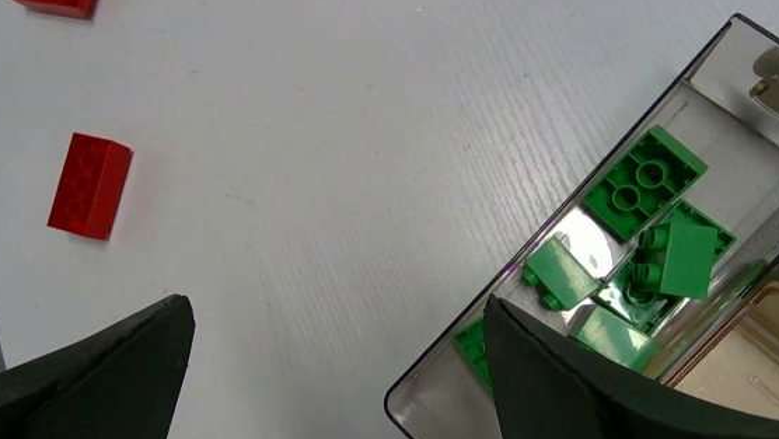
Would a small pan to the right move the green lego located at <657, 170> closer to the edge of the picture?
No.
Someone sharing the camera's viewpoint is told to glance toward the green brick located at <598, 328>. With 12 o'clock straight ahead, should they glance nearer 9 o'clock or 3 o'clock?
3 o'clock.
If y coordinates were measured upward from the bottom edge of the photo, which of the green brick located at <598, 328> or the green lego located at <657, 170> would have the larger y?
The green lego.
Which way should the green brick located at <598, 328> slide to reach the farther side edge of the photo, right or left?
Left.
